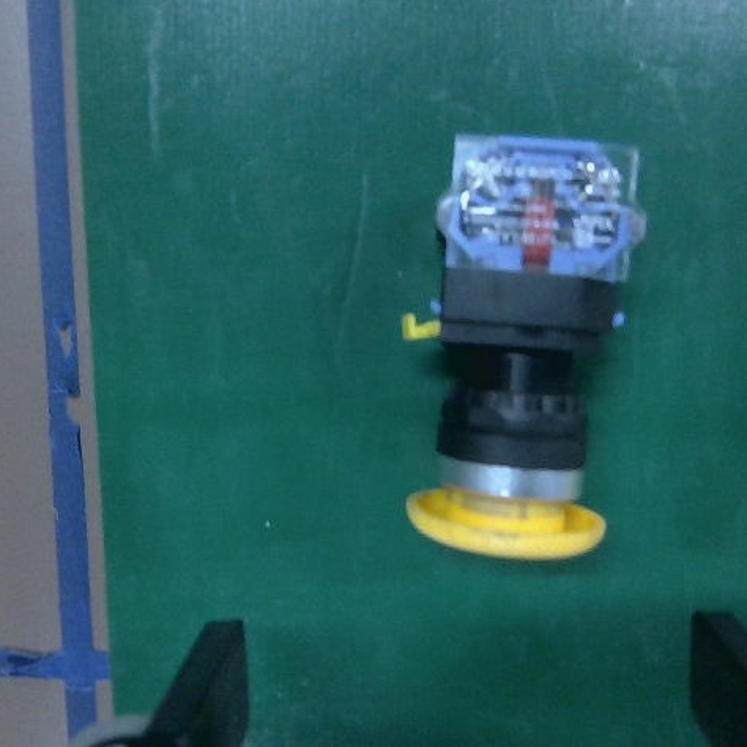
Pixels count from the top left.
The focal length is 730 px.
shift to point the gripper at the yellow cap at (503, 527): 0.01 m to the right and 0.03 m up
